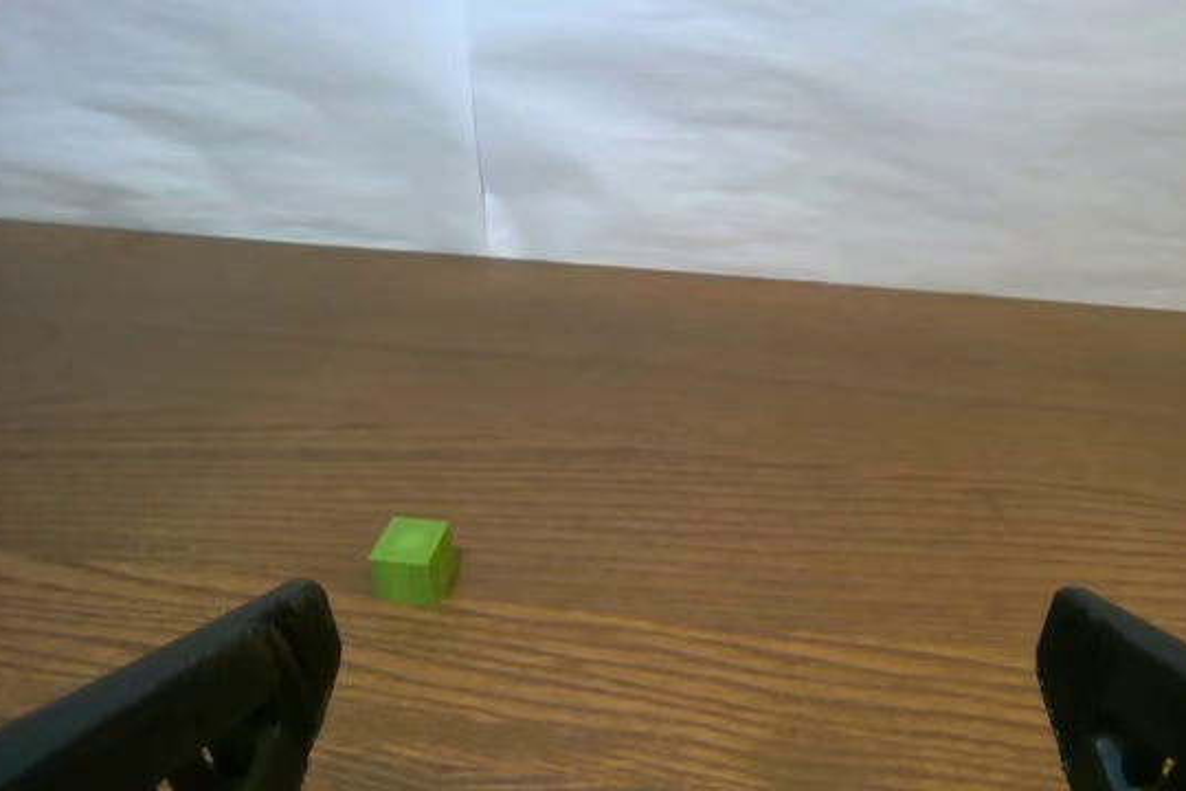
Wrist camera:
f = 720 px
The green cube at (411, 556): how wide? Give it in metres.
0.036 metres
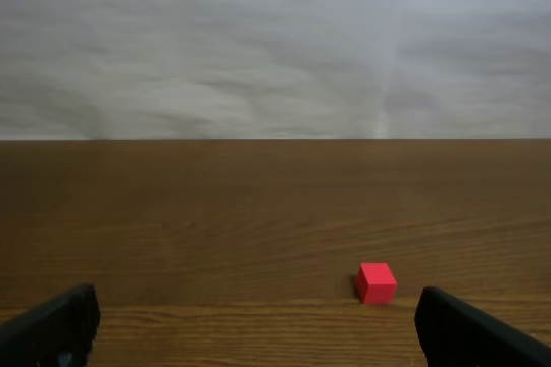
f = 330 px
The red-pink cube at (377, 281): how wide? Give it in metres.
0.034 metres
